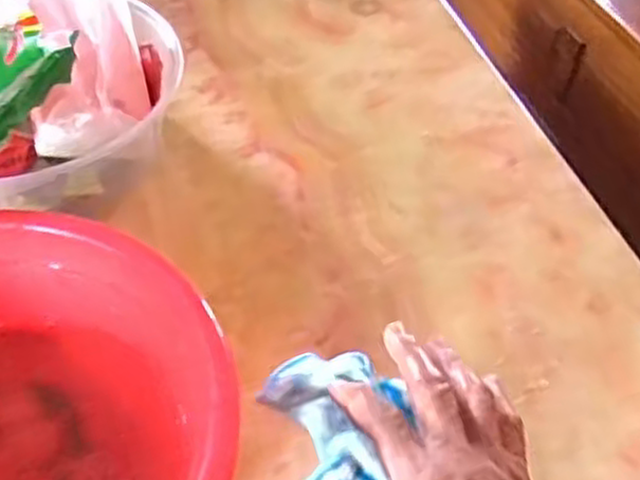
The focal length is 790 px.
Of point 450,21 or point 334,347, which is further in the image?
point 450,21

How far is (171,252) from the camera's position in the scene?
623 mm

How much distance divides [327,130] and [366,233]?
0.137 metres

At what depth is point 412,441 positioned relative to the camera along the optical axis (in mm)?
391

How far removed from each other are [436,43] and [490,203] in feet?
0.830

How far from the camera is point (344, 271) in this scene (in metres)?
0.622

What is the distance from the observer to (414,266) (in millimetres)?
632

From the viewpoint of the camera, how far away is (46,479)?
480 millimetres

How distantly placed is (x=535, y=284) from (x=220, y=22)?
1.529 ft

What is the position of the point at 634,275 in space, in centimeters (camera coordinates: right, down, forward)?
(24.6, 2.8, 64.0)

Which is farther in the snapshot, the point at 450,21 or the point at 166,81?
the point at 450,21

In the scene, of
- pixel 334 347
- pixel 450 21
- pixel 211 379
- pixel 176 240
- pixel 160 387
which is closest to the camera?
pixel 211 379

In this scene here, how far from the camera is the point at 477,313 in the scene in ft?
1.977

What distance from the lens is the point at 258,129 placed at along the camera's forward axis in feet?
2.434

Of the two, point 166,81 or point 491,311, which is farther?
point 166,81

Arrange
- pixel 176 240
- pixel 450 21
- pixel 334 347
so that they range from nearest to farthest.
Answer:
pixel 334 347 < pixel 176 240 < pixel 450 21

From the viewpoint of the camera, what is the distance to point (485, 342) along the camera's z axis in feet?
1.916

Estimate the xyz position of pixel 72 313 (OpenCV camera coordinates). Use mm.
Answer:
(-166, 49, 518)

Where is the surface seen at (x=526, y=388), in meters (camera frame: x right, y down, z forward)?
(0.142, 0.103, 0.557)

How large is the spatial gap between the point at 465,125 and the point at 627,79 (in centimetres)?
69.5

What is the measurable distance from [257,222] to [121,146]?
0.418 ft

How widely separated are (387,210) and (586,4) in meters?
0.915

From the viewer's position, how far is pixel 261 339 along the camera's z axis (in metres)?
0.565
